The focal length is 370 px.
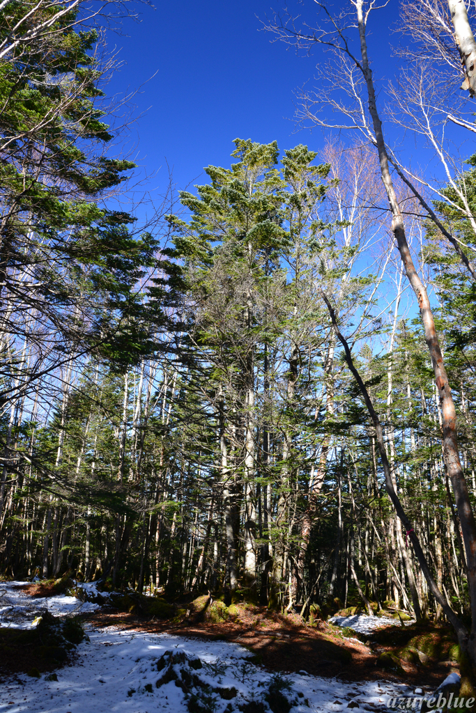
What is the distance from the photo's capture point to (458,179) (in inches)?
382

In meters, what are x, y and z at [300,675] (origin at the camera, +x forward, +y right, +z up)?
(6.56, 1.11, -5.66)

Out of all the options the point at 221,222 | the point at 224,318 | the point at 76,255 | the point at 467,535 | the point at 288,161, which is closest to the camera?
the point at 467,535

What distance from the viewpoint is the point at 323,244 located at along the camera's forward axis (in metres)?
12.1

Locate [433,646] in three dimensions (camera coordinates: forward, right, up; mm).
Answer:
(8227, 4357, -6457)

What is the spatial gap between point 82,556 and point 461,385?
20325 mm

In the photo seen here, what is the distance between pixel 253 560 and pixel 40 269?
10.6 meters

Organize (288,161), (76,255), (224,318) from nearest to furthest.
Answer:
1. (76,255)
2. (224,318)
3. (288,161)

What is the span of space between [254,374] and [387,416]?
13.3ft

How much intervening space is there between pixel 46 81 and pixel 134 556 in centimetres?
1798

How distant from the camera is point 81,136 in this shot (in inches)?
152

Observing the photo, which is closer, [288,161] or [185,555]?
[288,161]

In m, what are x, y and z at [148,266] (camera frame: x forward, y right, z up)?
(4.16, -1.01, 1.02)

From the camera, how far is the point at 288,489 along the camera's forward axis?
30.3ft

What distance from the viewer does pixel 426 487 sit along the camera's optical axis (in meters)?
12.3

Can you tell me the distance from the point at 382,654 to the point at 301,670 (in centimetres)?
205

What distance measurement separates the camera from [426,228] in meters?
12.4

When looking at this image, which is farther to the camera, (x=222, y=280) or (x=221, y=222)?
(x=221, y=222)

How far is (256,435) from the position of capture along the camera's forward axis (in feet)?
40.0

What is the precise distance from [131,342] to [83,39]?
3.80 metres

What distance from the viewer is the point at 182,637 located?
8508 mm

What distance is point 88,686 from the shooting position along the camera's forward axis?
5586 millimetres
